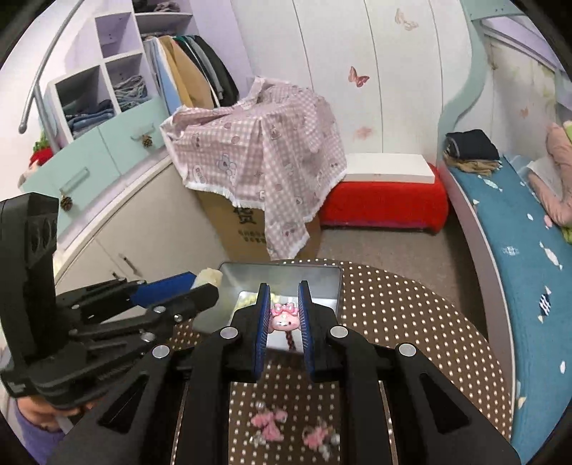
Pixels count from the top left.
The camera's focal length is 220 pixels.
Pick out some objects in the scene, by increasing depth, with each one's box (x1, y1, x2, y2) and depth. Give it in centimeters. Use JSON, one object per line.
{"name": "pink plush toy", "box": [268, 303, 300, 333], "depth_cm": 11.9}
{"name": "pink checkered cloth", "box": [161, 78, 346, 259], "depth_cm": 70.2}
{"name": "brown cardboard box", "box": [196, 191, 321, 262], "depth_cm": 105.4}
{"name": "white flat box", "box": [343, 153, 435, 184], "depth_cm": 106.5}
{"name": "black hanging jacket", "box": [192, 35, 239, 106], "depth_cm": 107.4}
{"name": "red fabric stool", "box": [319, 165, 449, 233], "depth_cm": 108.2}

